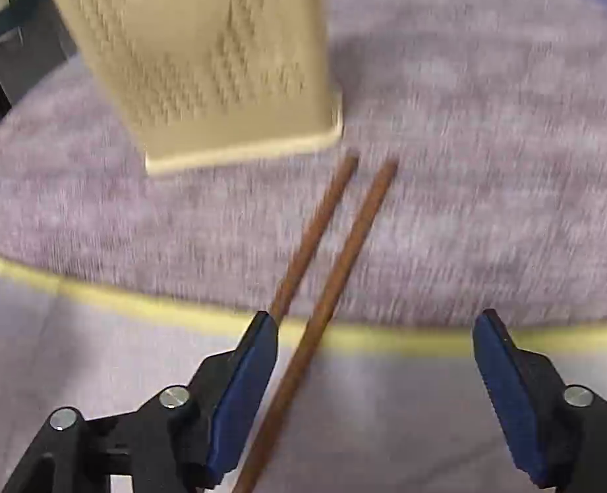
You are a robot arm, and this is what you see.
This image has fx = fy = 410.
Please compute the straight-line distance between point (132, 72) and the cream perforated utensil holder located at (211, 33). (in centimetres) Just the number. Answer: 5.3
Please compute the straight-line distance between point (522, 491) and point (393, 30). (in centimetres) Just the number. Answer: 33.9
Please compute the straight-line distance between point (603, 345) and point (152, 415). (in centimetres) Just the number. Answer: 15.9
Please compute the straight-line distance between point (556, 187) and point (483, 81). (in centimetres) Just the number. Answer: 10.6
